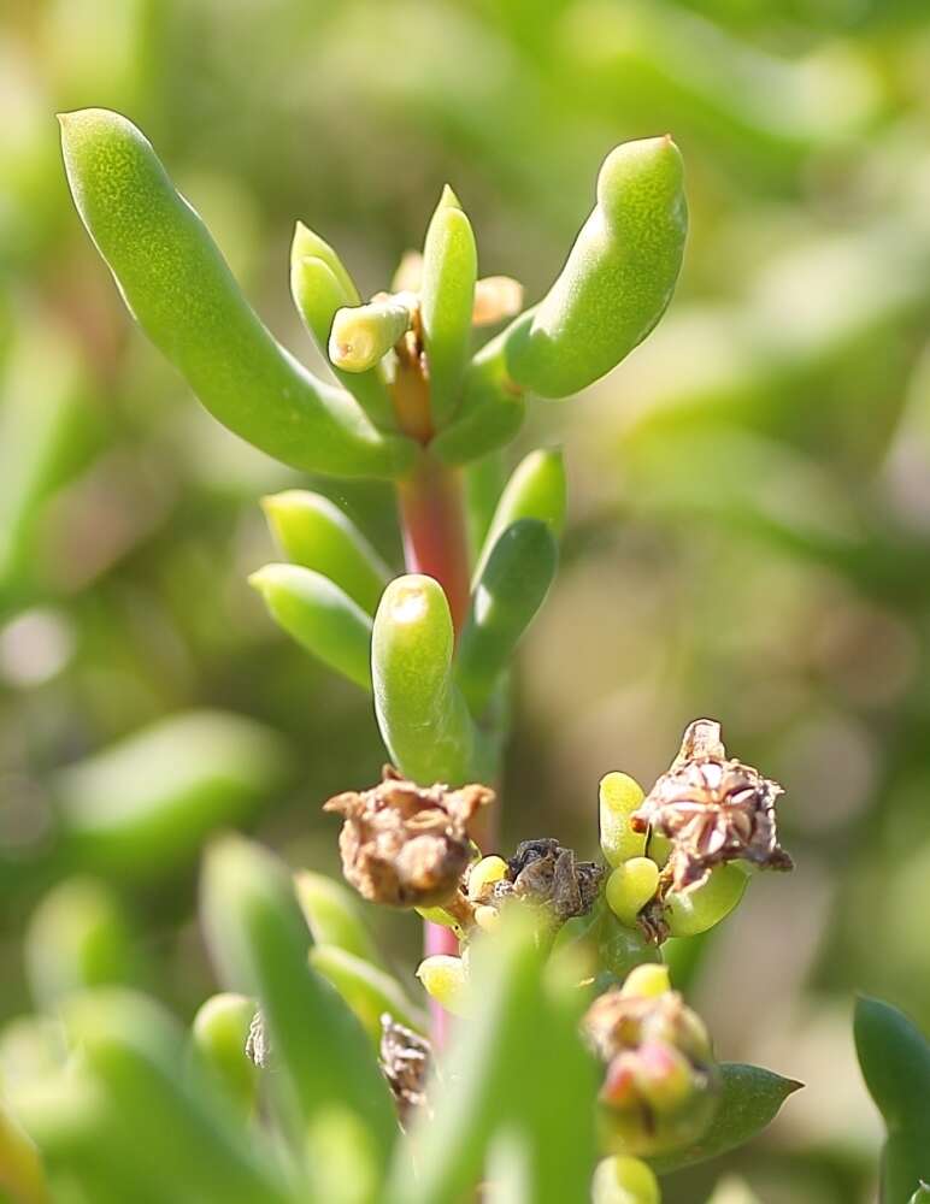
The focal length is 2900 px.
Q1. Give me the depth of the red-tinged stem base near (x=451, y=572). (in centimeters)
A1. 14.2 cm

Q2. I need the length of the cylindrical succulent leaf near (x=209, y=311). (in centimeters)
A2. 2.1 cm

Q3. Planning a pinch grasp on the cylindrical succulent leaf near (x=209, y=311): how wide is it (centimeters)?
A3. 0.4 cm

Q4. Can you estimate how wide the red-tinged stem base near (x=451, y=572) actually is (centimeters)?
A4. 0.3 cm

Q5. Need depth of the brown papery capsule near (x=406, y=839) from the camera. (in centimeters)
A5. 12.2 cm

